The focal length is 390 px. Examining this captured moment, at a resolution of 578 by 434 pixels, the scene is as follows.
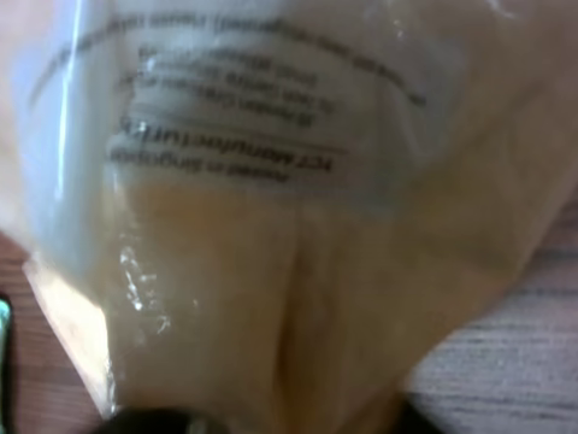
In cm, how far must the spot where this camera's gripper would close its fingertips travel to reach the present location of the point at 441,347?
4.6

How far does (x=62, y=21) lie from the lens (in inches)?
4.29

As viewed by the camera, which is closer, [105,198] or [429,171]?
[429,171]

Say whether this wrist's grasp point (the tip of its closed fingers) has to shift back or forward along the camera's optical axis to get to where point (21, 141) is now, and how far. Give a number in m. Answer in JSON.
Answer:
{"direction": "forward", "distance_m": 0.036}

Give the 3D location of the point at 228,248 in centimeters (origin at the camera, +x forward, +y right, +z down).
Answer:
(9.0, -1.4, 0.7)

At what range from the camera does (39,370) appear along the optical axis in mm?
178

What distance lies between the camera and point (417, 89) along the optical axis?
8.2 cm

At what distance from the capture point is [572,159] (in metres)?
0.08

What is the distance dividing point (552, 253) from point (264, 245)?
6.4 cm

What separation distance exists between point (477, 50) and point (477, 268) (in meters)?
0.05

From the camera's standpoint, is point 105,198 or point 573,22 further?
point 105,198

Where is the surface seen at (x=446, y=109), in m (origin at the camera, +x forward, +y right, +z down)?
(0.082, 0.032, -0.022)

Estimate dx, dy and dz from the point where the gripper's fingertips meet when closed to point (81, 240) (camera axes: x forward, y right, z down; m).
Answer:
(0.032, -0.065, -0.027)

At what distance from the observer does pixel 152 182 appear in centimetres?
8.9

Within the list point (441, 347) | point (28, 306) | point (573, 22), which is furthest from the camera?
point (28, 306)

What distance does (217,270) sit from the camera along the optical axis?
8.8cm

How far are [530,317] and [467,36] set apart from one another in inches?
2.56

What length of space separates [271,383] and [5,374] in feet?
0.60

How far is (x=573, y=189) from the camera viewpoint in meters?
0.08

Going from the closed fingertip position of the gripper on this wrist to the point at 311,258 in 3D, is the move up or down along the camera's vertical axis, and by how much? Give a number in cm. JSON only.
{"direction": "up", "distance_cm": 2.5}

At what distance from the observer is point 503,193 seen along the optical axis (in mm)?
84

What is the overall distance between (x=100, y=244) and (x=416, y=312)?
0.10m

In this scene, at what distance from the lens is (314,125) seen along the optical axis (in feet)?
0.28

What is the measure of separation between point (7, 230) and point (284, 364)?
132 mm

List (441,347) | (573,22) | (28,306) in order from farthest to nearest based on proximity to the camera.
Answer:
1. (28,306)
2. (441,347)
3. (573,22)

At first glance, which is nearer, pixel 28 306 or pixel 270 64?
pixel 270 64

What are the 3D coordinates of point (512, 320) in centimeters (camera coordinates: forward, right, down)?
(9.6, 5.4, 2.5)
